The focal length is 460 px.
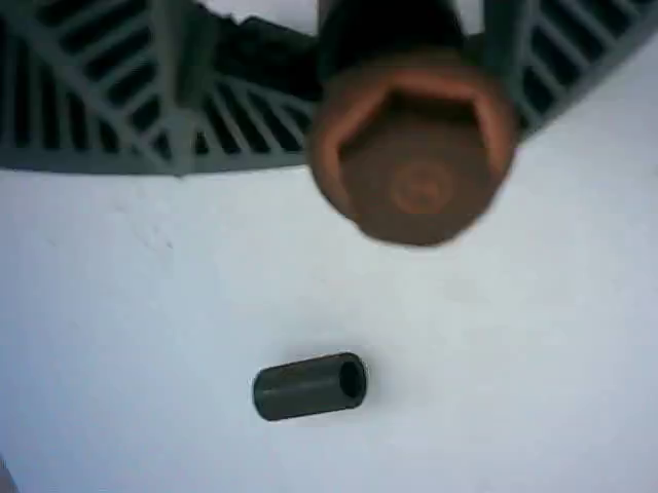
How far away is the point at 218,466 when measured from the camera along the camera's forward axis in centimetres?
22.3

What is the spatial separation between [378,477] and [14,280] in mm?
210

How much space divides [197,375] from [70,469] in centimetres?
6.6

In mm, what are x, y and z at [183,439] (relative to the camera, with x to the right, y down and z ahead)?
(-70, 93, 224)

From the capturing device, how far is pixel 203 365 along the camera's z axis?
242 mm

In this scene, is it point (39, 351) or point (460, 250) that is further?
point (460, 250)

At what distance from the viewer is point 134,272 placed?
251mm

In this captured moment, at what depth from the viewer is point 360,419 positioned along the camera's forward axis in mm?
255

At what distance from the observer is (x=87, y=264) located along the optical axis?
245 millimetres

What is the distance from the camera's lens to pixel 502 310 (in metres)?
0.309

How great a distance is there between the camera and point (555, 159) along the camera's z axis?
0.980 ft

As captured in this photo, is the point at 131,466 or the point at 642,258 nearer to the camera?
the point at 131,466

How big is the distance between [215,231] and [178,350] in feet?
0.239

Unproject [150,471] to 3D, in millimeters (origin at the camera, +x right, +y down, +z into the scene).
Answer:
(-82, 104, 214)

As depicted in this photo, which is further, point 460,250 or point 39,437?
point 460,250

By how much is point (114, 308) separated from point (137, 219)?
0.053 metres

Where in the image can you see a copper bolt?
(413,154)

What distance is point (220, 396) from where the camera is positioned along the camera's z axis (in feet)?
0.781
